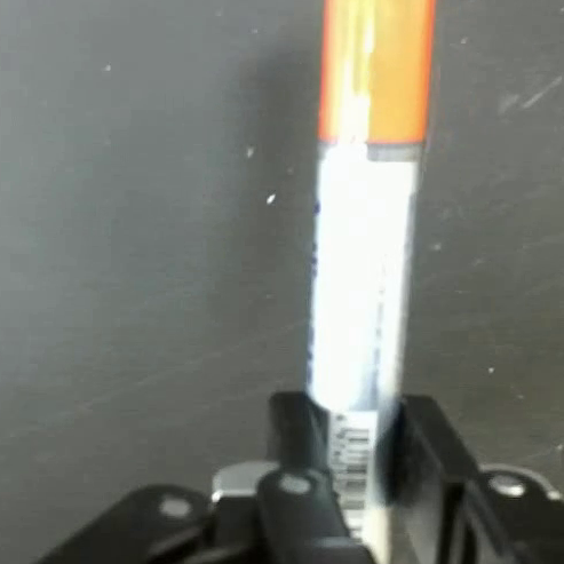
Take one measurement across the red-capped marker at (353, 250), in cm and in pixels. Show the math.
Actual span ≈ 1.8 cm
Edges: (315, 249), (412, 253)
Span in the image = √((412 - 315)² + (253 - 249)²) = 97 px
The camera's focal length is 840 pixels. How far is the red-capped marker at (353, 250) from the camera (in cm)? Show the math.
Distance from the camera = focal length × actual span / span in the image = 840 × 1.8 / 97 = 15.6 cm
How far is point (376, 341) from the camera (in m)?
0.153
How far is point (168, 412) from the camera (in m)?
0.236
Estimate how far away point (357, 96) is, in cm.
14.2
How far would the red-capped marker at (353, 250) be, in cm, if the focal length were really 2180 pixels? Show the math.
Distance from the camera = focal length × actual span / span in the image = 2180 × 1.8 / 97 = 40.5 cm
